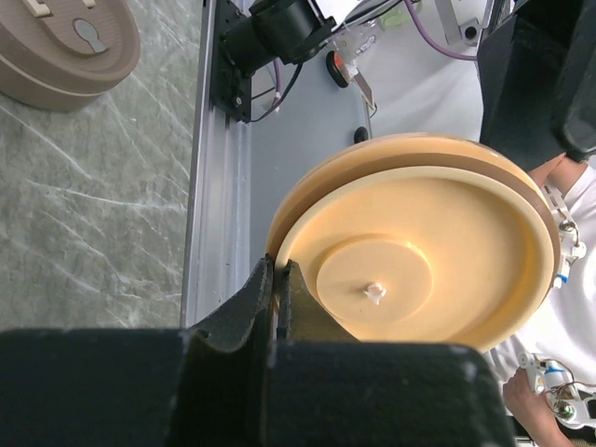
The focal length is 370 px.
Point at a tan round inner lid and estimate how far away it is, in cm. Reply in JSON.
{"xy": [414, 253], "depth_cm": 14.1}
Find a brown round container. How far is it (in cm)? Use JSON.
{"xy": [67, 50], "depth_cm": 25.7}
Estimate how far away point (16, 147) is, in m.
0.270
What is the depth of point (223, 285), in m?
0.409
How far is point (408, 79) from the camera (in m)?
1.064
